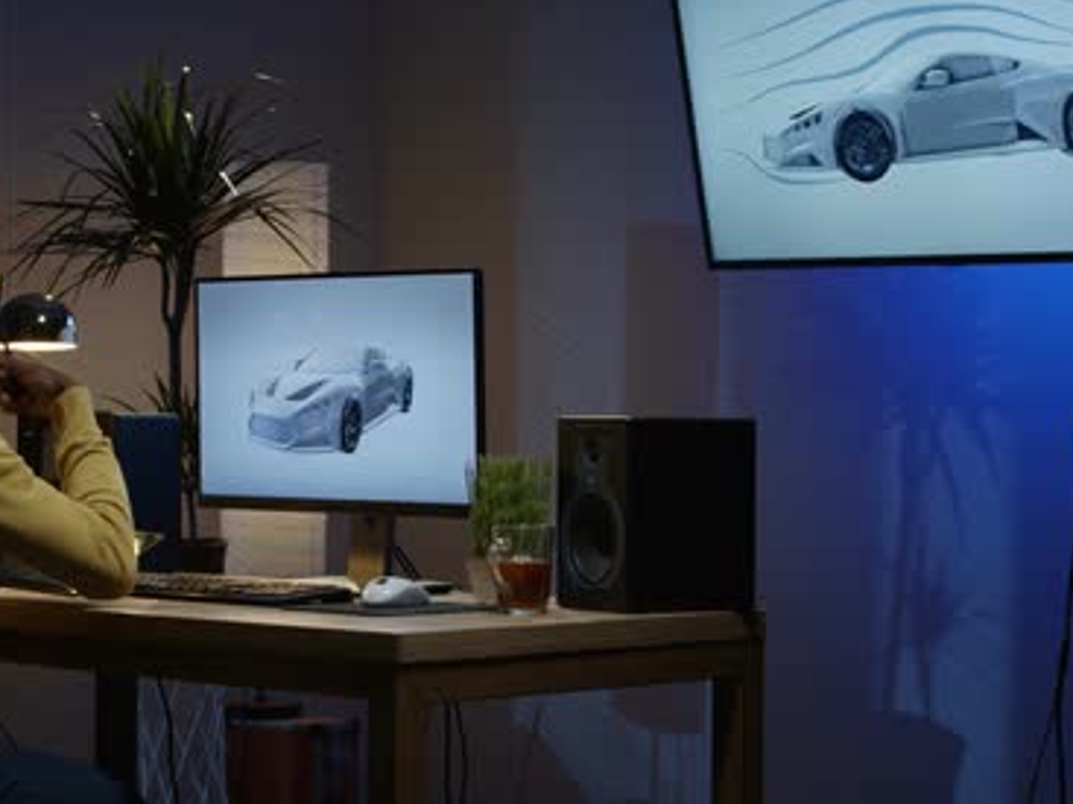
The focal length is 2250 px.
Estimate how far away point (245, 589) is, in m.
3.57
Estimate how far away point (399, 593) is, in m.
3.40
